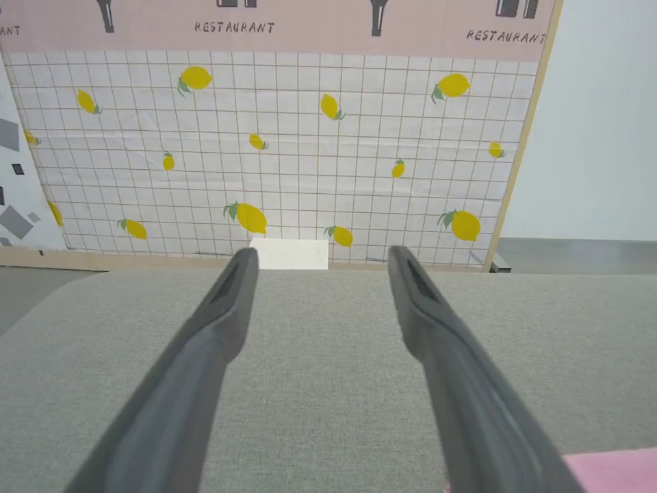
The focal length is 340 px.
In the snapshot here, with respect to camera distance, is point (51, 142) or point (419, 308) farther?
point (51, 142)

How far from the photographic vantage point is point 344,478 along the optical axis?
0.218 meters

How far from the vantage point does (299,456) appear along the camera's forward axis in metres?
0.229

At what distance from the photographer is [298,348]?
0.315 metres

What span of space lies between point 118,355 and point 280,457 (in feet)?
0.613

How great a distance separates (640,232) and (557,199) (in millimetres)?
350

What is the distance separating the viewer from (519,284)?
42.8 centimetres

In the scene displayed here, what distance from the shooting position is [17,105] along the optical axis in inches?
29.41

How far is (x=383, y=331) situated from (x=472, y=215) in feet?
2.237

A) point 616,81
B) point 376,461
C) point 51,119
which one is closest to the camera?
point 376,461

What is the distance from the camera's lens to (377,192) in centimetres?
88.1

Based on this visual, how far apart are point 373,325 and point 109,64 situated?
2.699ft

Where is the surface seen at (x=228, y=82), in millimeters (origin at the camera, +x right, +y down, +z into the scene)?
(-230, -377, 742)

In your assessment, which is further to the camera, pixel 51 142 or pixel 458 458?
pixel 51 142

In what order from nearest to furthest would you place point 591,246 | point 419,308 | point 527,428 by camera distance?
point 527,428 < point 419,308 < point 591,246

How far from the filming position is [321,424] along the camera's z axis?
24.9 cm

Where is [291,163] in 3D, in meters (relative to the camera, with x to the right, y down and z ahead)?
(-0.097, -0.212, 0.840)

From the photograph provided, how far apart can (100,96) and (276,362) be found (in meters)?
0.811

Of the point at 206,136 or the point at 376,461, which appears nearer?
the point at 376,461

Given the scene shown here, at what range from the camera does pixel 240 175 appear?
854 millimetres

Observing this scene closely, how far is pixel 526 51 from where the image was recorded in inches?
28.63

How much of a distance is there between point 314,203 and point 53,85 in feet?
2.262

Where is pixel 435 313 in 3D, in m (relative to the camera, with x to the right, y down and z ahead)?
(0.029, 0.018, 0.095)
